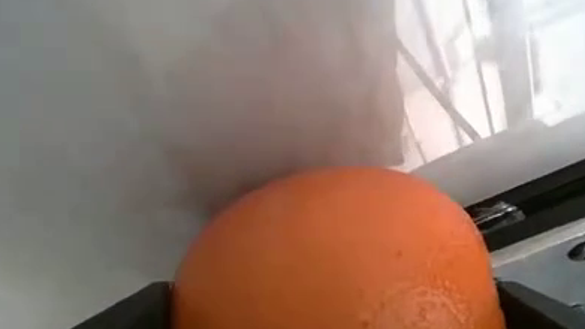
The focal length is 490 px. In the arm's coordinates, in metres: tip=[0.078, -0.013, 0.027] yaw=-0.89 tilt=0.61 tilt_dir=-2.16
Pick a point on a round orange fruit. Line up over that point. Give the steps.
Round orange fruit: at (337, 323)
Where the gripper would land: (296, 190)
Offset right in the picture ≈ -0.005 m (measured in the arm's xy plane; from this camera angle, the point appears right of the landing spot)
Offset up in the picture ≈ 0.023 m (measured in the arm's xy plane; from this camera angle, the point appears below the landing spot)
Picture right, in the arm's axes = (cos(yaw), sin(yaw)) = (cos(-0.89), sin(-0.89)) = (0.629, -0.777)
Picture up, in the arm's axes = (-sin(yaw), cos(yaw)) = (0.777, 0.629)
Move = offset right * picture right + offset up * picture up = -0.005 * (0.629, -0.777) + 0.023 * (0.777, 0.629) = (0.015, 0.018) m
Goal = tip + move = (0.078, -0.013) + (0.015, 0.018) = (0.093, 0.005) m
Length of the move = sqrt(0.015^2 + 0.018^2) = 0.023 m
Lined up before the move (within 0.02 m)? 0.023 >= 0.02, so no
